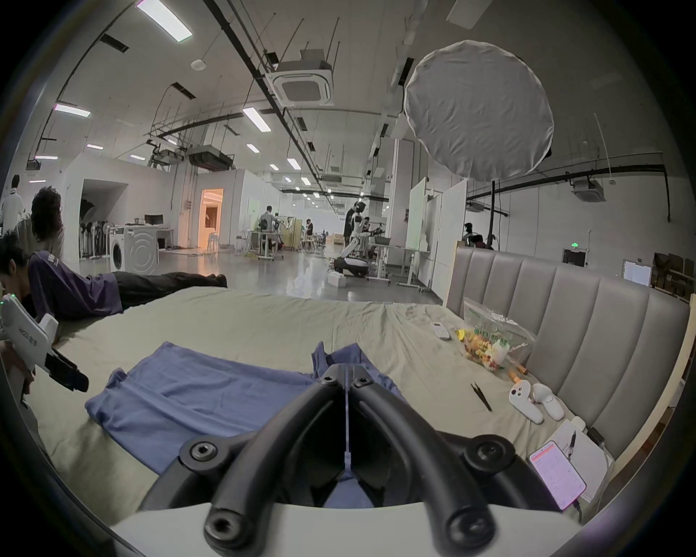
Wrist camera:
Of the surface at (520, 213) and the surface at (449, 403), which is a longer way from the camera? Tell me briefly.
The more distant is the surface at (520, 213).
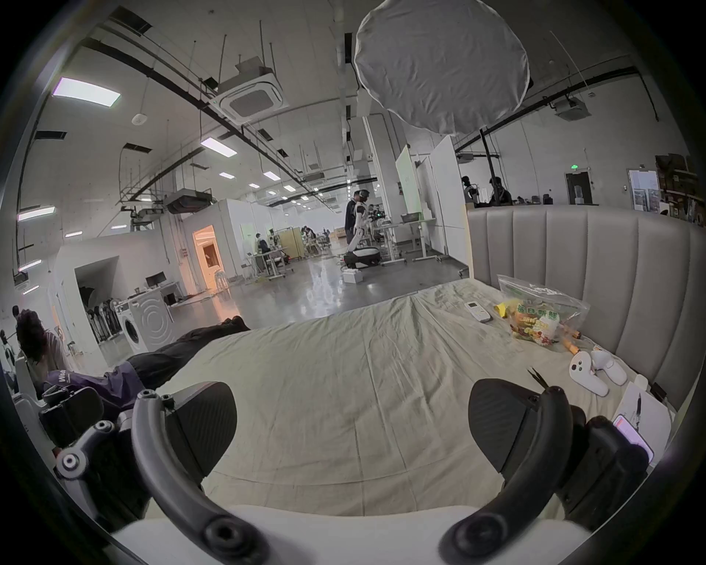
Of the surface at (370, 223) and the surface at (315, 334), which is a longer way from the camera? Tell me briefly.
The more distant is the surface at (370, 223).
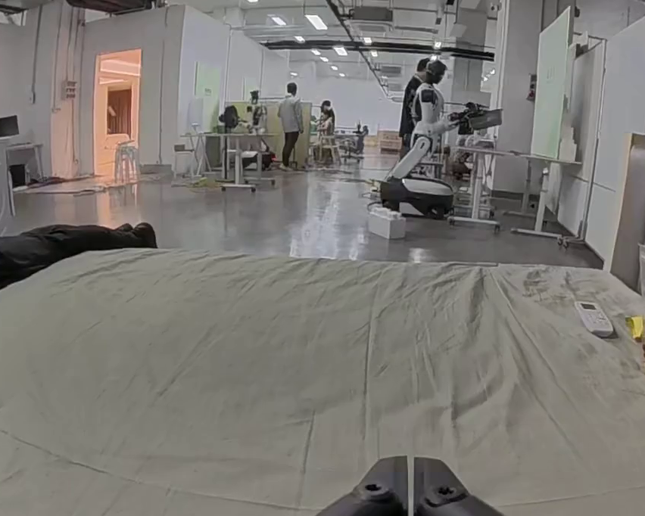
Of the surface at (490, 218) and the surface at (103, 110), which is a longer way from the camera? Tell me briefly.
The more distant is the surface at (103, 110).
